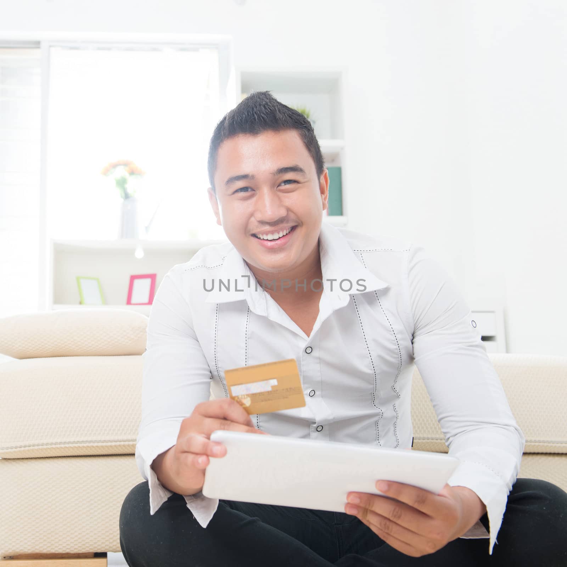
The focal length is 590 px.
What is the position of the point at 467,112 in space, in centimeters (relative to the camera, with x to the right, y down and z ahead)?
(104, -97, 332)

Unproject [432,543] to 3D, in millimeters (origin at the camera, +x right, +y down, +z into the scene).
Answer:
(180, 313, 707)

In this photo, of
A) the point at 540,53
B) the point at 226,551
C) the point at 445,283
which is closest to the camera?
the point at 226,551

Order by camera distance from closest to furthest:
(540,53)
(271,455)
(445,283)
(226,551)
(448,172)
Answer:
(271,455)
(226,551)
(445,283)
(540,53)
(448,172)

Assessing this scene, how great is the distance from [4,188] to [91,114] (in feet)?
2.11

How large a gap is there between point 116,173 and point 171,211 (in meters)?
0.38

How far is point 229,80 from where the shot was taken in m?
3.37

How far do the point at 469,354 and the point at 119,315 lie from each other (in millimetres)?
793

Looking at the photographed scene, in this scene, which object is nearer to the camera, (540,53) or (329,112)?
(540,53)

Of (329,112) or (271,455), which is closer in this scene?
(271,455)

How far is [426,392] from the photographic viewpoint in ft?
4.19

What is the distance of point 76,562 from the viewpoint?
117cm

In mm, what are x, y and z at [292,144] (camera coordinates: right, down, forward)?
(16, -249, 1053)

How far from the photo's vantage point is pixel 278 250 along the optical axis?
103 cm

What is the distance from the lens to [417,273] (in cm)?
104

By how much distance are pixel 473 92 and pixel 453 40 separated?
17.9 inches

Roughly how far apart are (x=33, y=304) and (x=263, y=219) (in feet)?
8.53

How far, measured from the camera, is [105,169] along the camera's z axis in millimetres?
3119

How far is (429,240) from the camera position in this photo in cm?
339

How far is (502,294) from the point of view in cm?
287

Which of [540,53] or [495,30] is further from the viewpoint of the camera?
[495,30]

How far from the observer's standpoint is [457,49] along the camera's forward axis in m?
3.40

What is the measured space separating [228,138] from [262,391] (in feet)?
1.79
